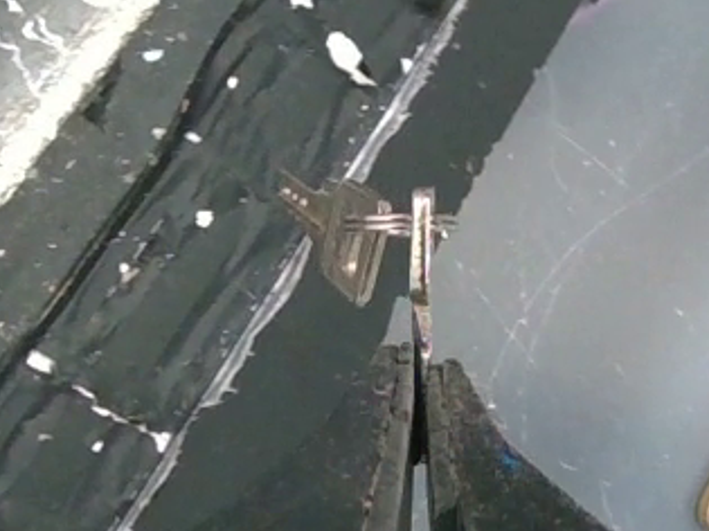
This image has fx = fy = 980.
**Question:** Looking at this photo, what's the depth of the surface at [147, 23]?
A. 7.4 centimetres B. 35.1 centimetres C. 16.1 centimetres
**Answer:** B

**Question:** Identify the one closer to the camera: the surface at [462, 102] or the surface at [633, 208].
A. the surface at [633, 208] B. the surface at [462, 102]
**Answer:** B

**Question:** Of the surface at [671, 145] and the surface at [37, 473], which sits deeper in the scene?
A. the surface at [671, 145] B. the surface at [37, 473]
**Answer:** A

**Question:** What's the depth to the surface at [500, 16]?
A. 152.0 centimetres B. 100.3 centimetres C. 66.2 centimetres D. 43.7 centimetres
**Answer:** D

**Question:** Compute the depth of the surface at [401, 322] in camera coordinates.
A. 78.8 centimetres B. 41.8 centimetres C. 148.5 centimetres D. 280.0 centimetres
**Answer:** B

